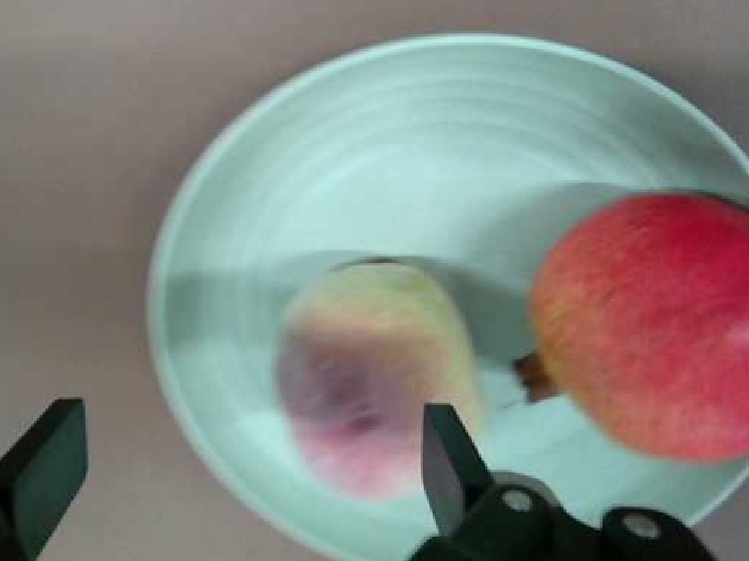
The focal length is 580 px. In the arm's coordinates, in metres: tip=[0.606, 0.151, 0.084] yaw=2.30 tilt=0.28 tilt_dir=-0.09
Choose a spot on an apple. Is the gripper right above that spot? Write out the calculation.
Apple: pixel (377, 345)
Where the gripper would land: (283, 354)
Gap right in the image ≈ 0.031 m
Gap up in the image ≈ 0.010 m
Image right, in the arm's axes = (cos(yaw), sin(yaw)) = (cos(2.30), sin(2.30)) = (-0.666, 0.746)
Image up, in the arm's axes = (-sin(yaw), cos(yaw)) = (-0.746, -0.666)
Move = gap right × image right + gap up × image up = 0.031 × (-0.666, 0.746) + 0.010 × (-0.746, -0.666) = (-0.028, 0.016) m
New position = tip + move = (0.606, 0.151) + (-0.028, 0.016) = (0.578, 0.167) m
Distance to move = √((-0.028)² + 0.016²) = 0.032 m
Lined up (within 0.02 m)? 0.032 ≥ 0.02, so no
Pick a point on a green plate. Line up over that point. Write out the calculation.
Green plate: pixel (447, 152)
Where the gripper would land: (283, 354)
Gap right in the image ≈ 0.052 m
Gap up in the image ≈ 0.062 m
Image right, in the arm's axes = (cos(yaw), sin(yaw)) = (cos(2.30), sin(2.30)) = (-0.666, 0.746)
Image up, in the arm's axes = (-sin(yaw), cos(yaw)) = (-0.746, -0.666)
Move = gap right × image right + gap up × image up = 0.052 × (-0.666, 0.746) + 0.062 × (-0.746, -0.666) = (-0.081, -0.003) m
New position = tip + move = (0.606, 0.151) + (-0.081, -0.003) = (0.525, 0.148) m
Distance to move = √((-0.081)² + (-0.003)²) = 0.081 m
Lined up before moving (within 0.02 m)? 0.081 ≥ 0.02, so no
